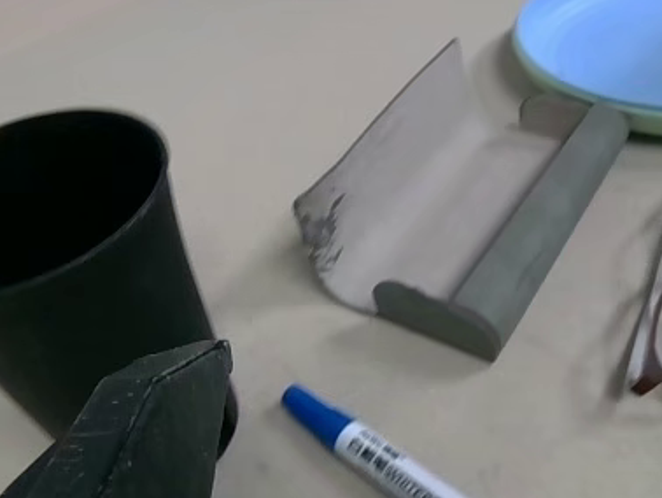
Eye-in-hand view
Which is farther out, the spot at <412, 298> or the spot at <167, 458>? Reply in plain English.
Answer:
The spot at <412, 298> is the farther one.
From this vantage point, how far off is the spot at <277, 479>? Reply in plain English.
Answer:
That's 0.228 m.
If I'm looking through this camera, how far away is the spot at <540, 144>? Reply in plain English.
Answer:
Somewhere near 0.327 m.
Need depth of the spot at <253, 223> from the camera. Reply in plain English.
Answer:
Looks like 0.318 m.
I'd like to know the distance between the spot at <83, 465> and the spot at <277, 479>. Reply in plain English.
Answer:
Somewhere around 0.171 m.
